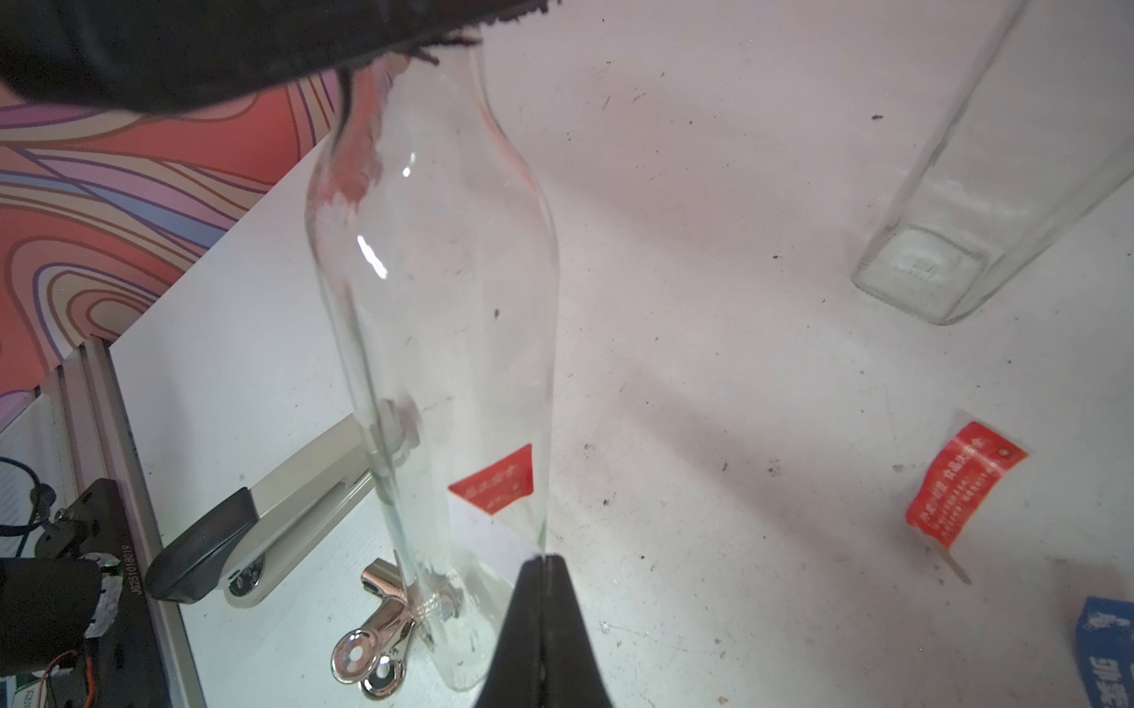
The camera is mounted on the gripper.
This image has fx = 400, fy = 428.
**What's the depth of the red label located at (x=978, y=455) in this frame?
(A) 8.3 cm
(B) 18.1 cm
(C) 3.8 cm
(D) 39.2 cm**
(B) 18.1 cm

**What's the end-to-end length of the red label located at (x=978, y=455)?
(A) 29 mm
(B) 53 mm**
(B) 53 mm

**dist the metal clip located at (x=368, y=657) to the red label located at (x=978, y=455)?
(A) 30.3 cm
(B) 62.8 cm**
(A) 30.3 cm

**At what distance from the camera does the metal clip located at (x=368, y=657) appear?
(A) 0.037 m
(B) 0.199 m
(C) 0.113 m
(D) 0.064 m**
(B) 0.199 m

